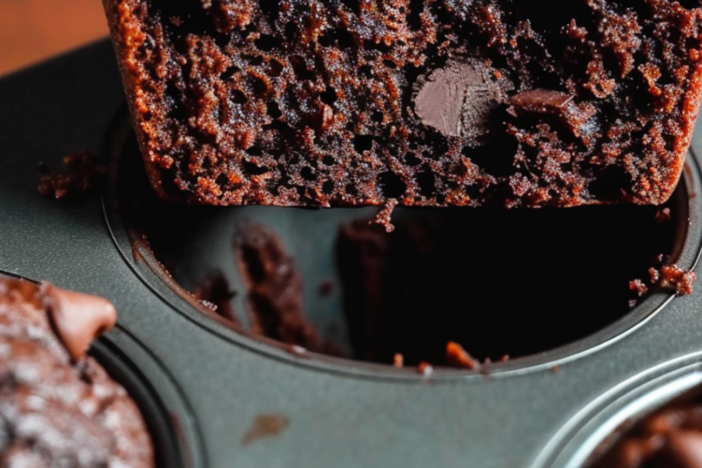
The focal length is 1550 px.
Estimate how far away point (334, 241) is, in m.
0.205
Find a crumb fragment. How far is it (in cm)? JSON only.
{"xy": [73, 176], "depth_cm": 17.7}
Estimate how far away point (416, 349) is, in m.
0.202
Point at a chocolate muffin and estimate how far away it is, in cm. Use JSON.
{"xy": [409, 24], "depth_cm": 17.0}
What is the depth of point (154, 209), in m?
0.182
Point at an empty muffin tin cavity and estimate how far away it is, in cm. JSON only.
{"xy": [407, 272], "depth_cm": 20.6}
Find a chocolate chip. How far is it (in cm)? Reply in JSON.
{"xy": [552, 107], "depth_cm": 17.1}
